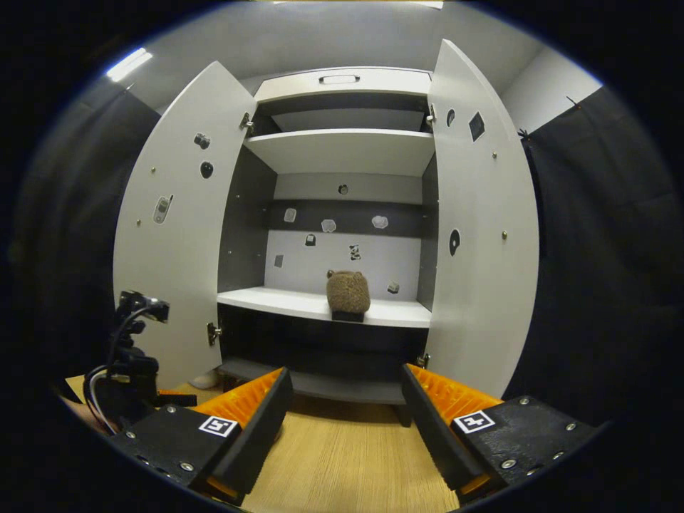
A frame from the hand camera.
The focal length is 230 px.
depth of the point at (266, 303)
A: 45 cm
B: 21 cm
A
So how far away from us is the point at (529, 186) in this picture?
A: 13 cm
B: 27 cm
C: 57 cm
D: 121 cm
A
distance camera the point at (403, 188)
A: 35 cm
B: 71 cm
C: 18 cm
B
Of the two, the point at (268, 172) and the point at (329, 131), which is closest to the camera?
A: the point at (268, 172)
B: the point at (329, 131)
B
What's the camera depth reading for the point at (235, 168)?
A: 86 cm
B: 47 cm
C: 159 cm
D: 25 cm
B
